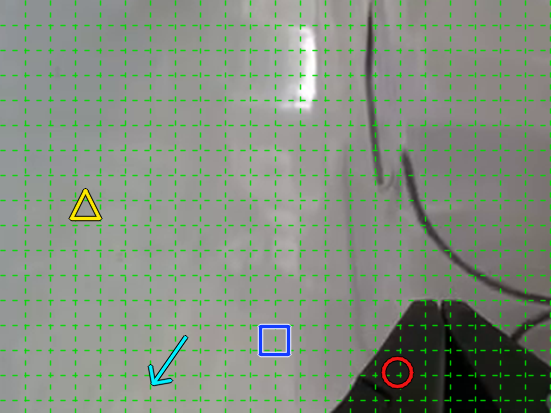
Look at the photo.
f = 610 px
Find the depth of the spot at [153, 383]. Approx. 0.23 metres.
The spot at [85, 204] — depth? Approx. 0.27 metres.
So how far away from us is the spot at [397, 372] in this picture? Approx. 0.07 metres.
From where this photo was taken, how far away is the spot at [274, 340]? Approx. 0.24 metres.
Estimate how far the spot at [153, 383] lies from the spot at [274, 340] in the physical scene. Approx. 0.05 metres.
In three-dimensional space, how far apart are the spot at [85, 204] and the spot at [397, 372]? Approx. 0.22 metres.
